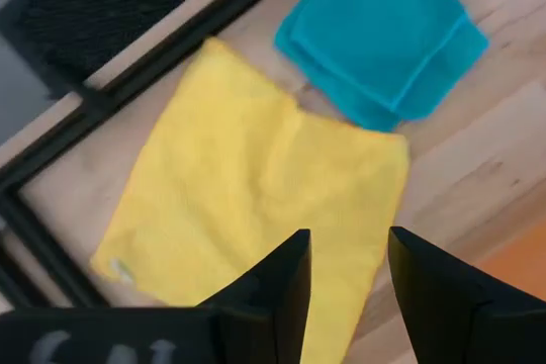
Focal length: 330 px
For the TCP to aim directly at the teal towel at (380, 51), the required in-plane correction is 5.1 cm to the right and 7.0 cm up.
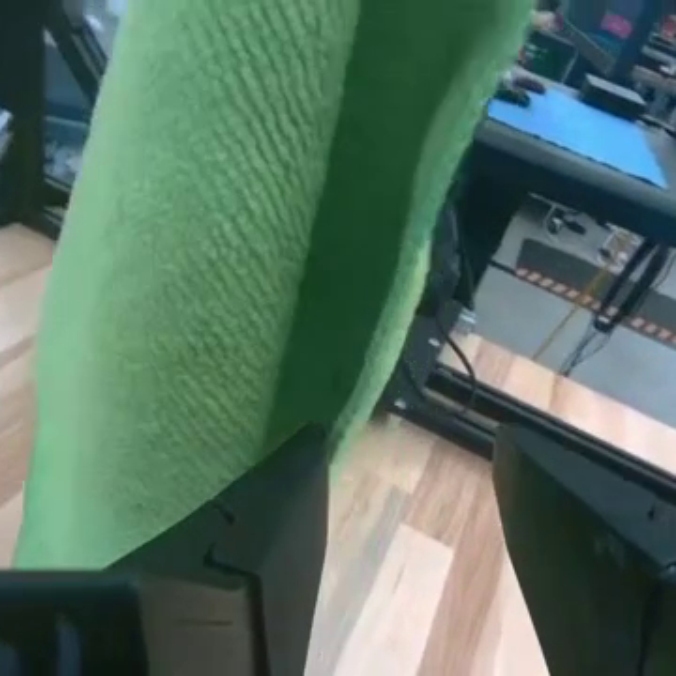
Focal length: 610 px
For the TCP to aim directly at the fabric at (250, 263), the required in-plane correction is 2.9 cm to the left and 3.0 cm up.
